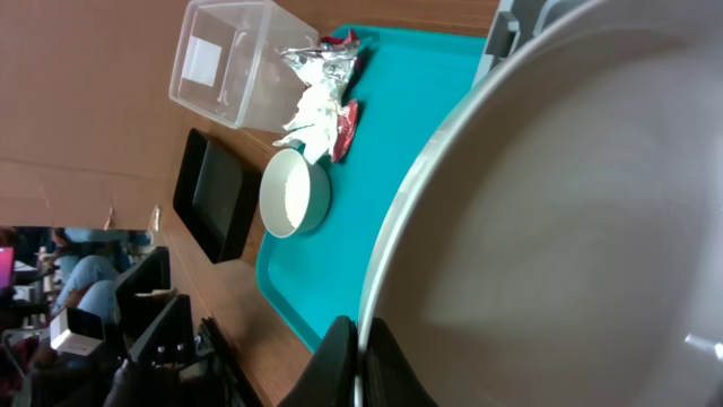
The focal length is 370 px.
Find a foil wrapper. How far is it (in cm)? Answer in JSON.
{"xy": [322, 124], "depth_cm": 47.1}
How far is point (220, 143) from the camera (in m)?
0.749
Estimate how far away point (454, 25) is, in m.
0.389
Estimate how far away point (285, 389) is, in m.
0.539
